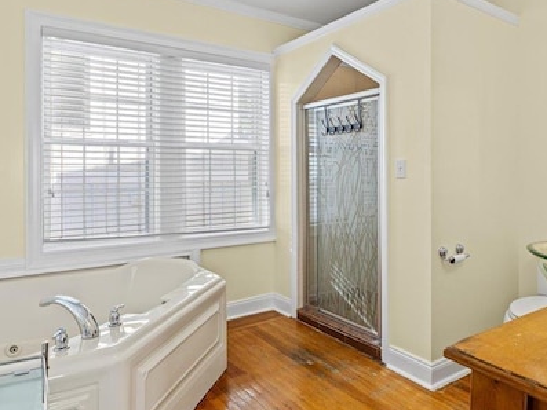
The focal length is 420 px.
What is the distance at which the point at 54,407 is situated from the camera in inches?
63.0

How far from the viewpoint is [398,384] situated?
2.41 meters

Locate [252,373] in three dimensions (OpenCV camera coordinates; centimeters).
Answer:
(-12, 103, 262)

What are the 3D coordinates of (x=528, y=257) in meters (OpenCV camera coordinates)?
(1.75, 0.36, 2.76)

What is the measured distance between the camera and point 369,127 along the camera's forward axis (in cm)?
281

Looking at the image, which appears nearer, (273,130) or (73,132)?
(73,132)

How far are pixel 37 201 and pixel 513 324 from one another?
2.77 m

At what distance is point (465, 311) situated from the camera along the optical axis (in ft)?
8.34

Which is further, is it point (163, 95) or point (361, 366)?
point (163, 95)

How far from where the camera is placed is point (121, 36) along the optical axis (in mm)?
2972

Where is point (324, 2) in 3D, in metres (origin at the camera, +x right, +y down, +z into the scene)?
(0.41, -1.62, 3.25)

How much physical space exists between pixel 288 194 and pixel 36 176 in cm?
181

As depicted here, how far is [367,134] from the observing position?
2.84 metres

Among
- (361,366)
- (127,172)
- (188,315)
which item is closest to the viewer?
(188,315)

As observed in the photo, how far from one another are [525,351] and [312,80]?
2656 mm

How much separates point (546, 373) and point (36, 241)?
286 cm

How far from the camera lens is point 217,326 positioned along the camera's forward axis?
2.58 metres

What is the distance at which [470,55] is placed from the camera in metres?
2.45

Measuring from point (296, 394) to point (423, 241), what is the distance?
111 cm

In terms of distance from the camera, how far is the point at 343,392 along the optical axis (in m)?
2.35

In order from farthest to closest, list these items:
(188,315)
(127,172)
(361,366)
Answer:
(127,172) > (361,366) > (188,315)

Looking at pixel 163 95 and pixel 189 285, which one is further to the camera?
pixel 163 95

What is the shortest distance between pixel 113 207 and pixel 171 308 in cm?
125
